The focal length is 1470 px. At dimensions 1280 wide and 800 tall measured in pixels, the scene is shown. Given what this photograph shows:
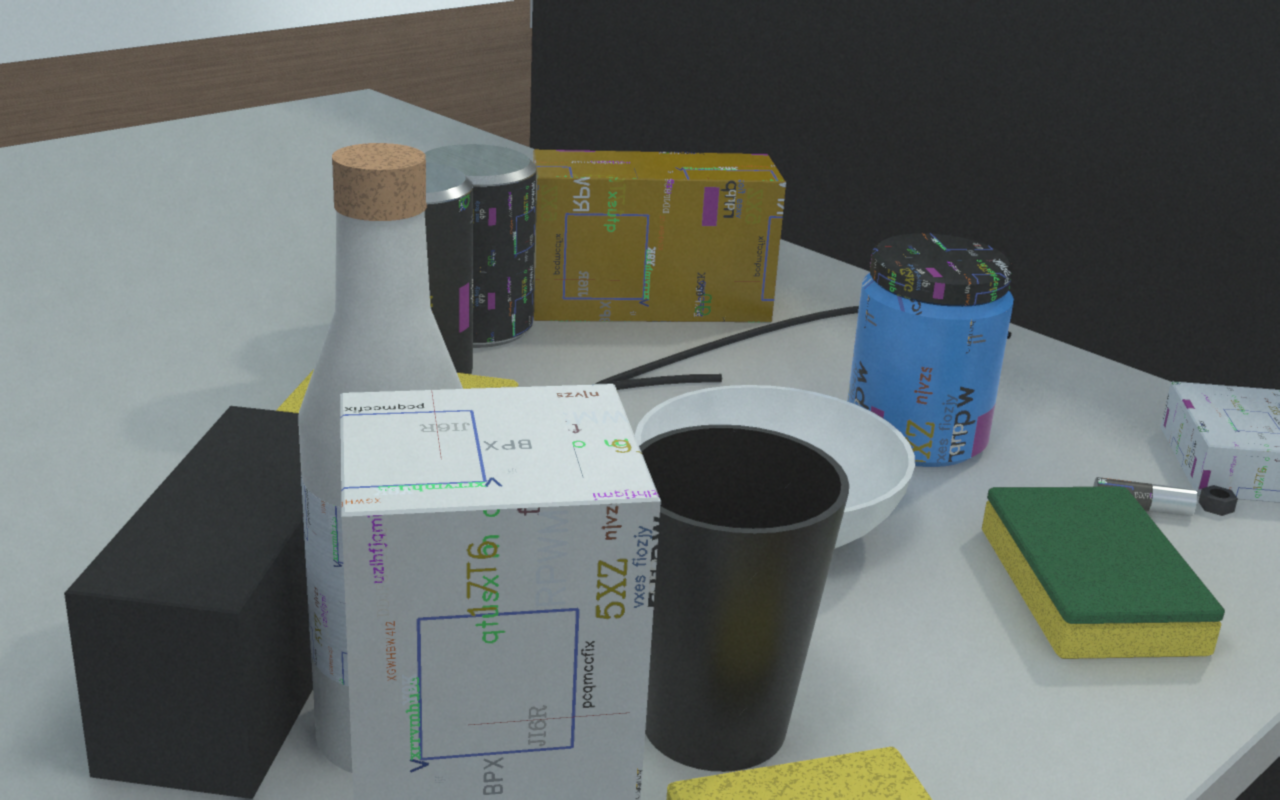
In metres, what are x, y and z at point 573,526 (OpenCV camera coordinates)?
(-0.017, 0.032, 0.376)

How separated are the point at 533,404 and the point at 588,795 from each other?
0.366ft

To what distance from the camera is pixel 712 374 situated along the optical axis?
88.0 cm

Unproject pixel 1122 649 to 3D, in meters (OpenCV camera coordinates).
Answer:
(0.210, 0.109, 0.642)

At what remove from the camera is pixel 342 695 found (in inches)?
21.20

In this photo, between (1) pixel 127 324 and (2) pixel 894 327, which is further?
(1) pixel 127 324

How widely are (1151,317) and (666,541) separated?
0.762m

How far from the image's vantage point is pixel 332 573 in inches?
20.34

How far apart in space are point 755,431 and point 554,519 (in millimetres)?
212

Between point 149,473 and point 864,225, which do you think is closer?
point 149,473

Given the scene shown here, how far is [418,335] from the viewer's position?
49.3cm

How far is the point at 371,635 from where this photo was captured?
379mm

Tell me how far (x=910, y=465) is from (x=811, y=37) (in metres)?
0.716

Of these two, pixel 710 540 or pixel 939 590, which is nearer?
pixel 710 540

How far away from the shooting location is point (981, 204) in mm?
1245

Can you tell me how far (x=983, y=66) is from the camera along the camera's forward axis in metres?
1.207

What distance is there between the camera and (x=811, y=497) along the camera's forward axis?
22.26 inches
